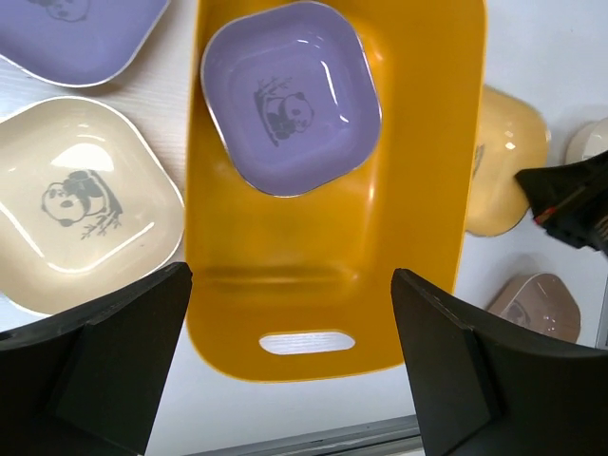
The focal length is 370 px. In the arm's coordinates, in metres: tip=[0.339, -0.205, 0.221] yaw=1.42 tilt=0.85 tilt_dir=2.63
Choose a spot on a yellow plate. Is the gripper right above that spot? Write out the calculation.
Yellow plate: pixel (514, 135)
Spot straight below the gripper: (214, 227)
Error right in the image ≈ 0.308 m
Error up in the image ≈ 0.095 m
Image right, in the arm's axes = (cos(yaw), sin(yaw)) = (cos(1.42), sin(1.42)) = (0.150, 0.989)
Image up, in the arm's axes = (-sin(yaw), cos(yaw)) = (-0.989, 0.150)
Move = error right × image right + error up × image up = 0.308 × (0.150, 0.989) + 0.095 × (-0.989, 0.150) = (-0.048, 0.319) m
Target = tip + move = (0.339, -0.205) + (-0.048, 0.319) = (0.291, 0.114) m
Distance to move = √((-0.048)² + 0.319²) = 0.323 m
Lined up (within 0.02 m)? 0.323 ≥ 0.02, so no
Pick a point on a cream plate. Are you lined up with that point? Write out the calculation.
Cream plate: pixel (91, 206)
Spot straight below the gripper: (214, 227)
Error right in the image ≈ -0.098 m
Error up in the image ≈ 0.019 m
Image right, in the arm's axes = (cos(yaw), sin(yaw)) = (cos(1.42), sin(1.42)) = (0.150, 0.989)
Image up, in the arm's axes = (-sin(yaw), cos(yaw)) = (-0.989, 0.150)
Move = error right × image right + error up × image up = -0.098 × (0.150, 0.989) + 0.019 × (-0.989, 0.150) = (-0.033, -0.094) m
Target = tip + move = (0.339, -0.205) + (-0.033, -0.094) = (0.306, -0.299) m
Distance to move = √((-0.033)² + (-0.094)²) = 0.100 m
Lined up (within 0.02 m)? 0.100 ≥ 0.02, so no
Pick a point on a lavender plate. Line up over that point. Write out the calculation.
Lavender plate: pixel (290, 90)
Spot straight below the gripper: (214, 227)
Error right in the image ≈ 0.065 m
Error up in the image ≈ 0.122 m
Image right, in the arm's axes = (cos(yaw), sin(yaw)) = (cos(1.42), sin(1.42)) = (0.150, 0.989)
Image up, in the arm's axes = (-sin(yaw), cos(yaw)) = (-0.989, 0.150)
Move = error right × image right + error up × image up = 0.065 × (0.150, 0.989) + 0.122 × (-0.989, 0.150) = (-0.111, 0.083) m
Target = tip + move = (0.339, -0.205) + (-0.111, 0.083) = (0.228, -0.122) m
Distance to move = √((-0.111)² + 0.083²) = 0.139 m
Already lined up (within 0.02 m)? 0.139 ≥ 0.02, so no
